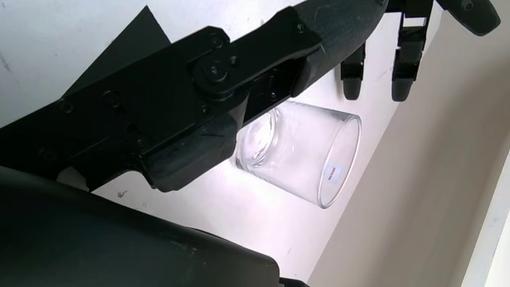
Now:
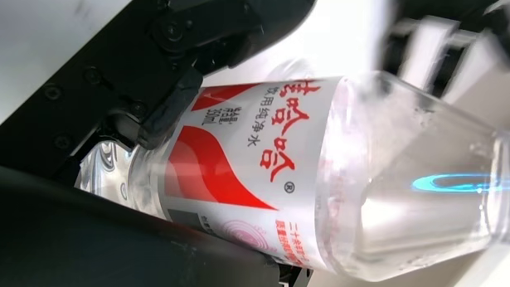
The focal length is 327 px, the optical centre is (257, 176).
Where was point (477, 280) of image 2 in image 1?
[486, 258]
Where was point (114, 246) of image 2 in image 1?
on the gripper
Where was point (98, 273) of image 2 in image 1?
on the gripper
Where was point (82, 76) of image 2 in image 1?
on the gripper
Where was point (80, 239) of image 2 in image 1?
on the gripper
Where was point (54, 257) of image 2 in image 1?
on the gripper
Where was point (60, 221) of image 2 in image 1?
on the gripper
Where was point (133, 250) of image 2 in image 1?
on the gripper
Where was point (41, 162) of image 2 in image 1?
on the gripper
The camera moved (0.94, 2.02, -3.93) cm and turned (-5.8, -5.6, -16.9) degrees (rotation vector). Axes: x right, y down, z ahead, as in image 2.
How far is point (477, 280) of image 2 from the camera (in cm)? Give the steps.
Match in image 1: (486, 258)
Lens distortion: small
With the camera's turn undone = (486, 258) rotated by (5.8, 5.6, 16.9) degrees = (497, 298)
Disparity in x = 497 - 477 = 20 px
Pixels from centre = 497 - 257 = 240 px
Depth = (focal length * move right - pixels from centre * move ahead) / disparity = (327 * 0.94 - 240 * (-3.93)) / 20 = (307.38 - (-943.2)) / 20 = 1250.58 / 20 = 62.5 cm
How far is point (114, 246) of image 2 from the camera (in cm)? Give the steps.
Match in image 1: it moves with the camera, so can't triangulate
Estimated depth ≈ 5.7 cm
